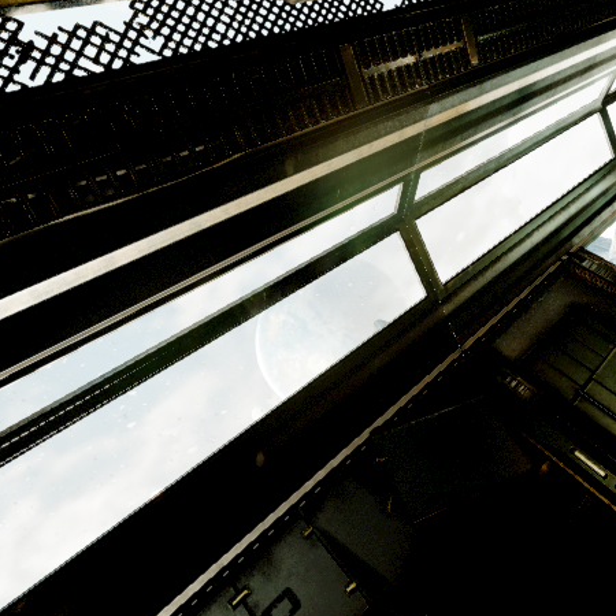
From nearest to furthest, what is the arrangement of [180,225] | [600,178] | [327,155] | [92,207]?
[92,207], [180,225], [327,155], [600,178]

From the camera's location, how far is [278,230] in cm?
248

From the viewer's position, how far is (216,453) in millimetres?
2607

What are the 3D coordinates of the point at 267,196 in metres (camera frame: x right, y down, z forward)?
(-0.21, -0.59, 2.25)

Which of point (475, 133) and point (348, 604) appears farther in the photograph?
point (475, 133)

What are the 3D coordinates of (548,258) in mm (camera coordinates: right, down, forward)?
(2403, -513, 4304)

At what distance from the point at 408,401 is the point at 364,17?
2558mm

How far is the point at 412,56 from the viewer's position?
2.59 meters

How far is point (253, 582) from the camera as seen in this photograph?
2582mm

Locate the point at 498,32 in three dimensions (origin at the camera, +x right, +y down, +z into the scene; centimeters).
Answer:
(138, -200, 302)

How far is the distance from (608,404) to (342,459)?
2.18m

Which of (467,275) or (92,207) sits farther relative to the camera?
(467,275)

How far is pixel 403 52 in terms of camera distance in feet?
8.42

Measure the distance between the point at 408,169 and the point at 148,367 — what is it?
2127 millimetres

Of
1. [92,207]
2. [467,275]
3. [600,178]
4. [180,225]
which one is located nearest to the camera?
[92,207]

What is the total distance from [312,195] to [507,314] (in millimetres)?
2408

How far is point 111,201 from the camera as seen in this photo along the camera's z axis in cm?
175

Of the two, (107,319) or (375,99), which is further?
(375,99)

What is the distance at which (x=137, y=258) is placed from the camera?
1.95m

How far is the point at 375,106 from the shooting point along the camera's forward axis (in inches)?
96.3

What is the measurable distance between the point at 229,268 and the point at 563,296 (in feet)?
11.0

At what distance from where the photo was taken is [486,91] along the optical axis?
3076mm

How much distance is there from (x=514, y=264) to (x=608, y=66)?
2.53 metres
